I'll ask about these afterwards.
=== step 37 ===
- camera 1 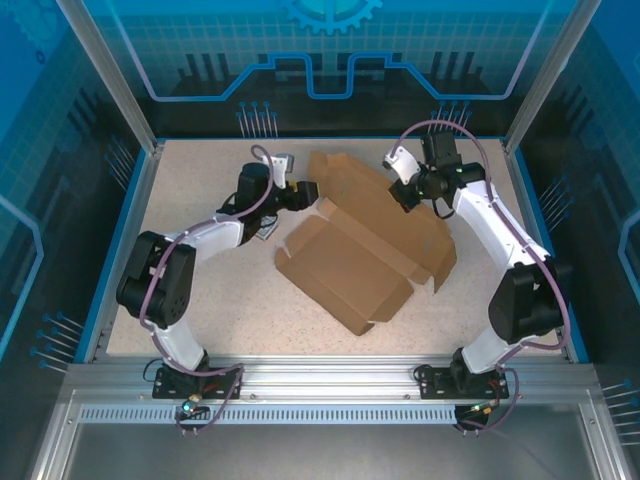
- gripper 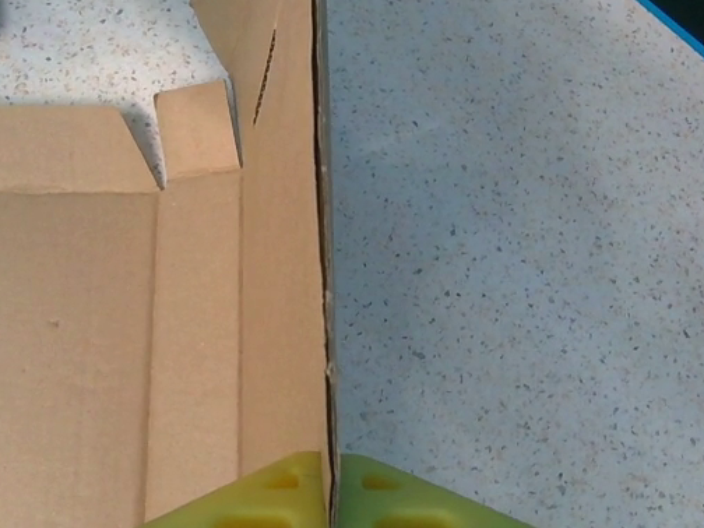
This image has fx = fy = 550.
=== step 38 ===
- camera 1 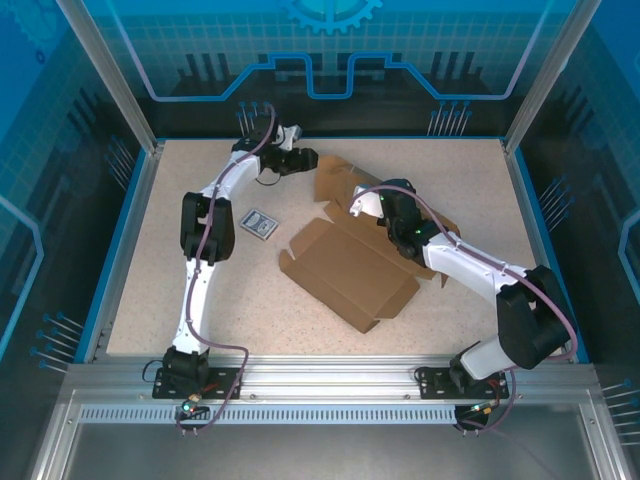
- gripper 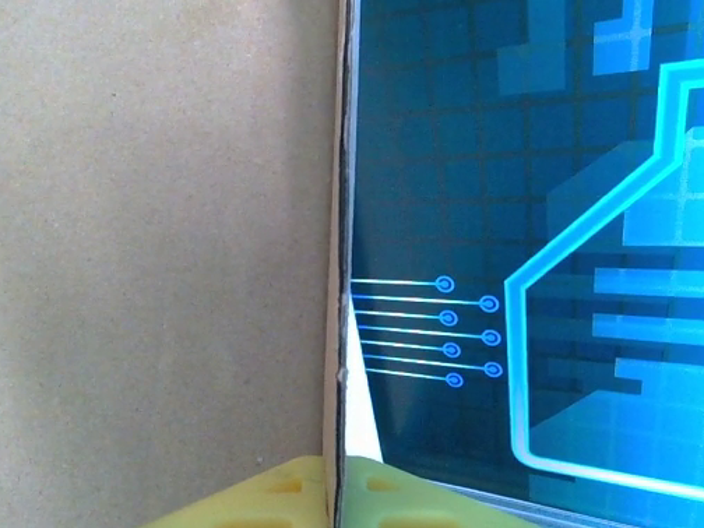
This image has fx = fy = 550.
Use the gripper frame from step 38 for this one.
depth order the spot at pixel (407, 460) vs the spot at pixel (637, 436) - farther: spot at pixel (407, 460)
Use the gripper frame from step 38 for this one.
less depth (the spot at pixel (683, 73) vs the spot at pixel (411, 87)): spot at pixel (683, 73)
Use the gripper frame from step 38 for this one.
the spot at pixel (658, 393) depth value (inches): 18.6
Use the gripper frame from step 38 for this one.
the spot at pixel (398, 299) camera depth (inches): 21.1
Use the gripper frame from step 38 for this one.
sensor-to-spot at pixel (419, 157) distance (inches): 18.1
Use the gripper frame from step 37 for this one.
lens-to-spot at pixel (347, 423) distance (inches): 11.1
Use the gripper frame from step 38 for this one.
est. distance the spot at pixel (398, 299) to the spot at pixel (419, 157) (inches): 5.7
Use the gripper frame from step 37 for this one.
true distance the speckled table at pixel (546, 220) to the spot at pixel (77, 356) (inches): 10.6
